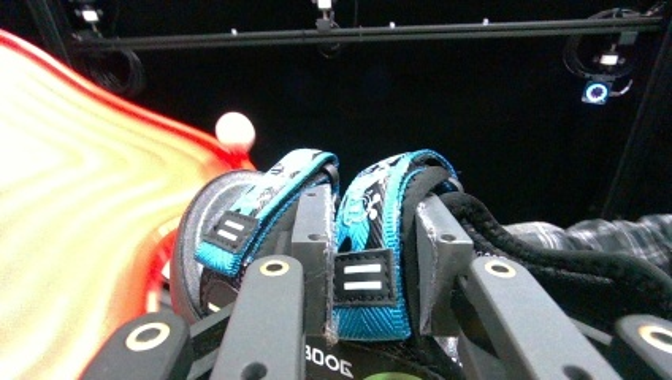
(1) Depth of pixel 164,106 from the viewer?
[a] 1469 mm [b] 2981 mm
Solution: a
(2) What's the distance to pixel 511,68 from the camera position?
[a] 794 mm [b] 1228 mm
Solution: b
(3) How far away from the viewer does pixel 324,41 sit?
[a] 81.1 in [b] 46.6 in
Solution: b
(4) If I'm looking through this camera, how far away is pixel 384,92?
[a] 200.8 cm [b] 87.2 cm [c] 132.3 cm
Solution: c
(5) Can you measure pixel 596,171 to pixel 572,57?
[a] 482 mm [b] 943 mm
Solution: a
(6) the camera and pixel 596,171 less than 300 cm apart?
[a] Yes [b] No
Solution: a
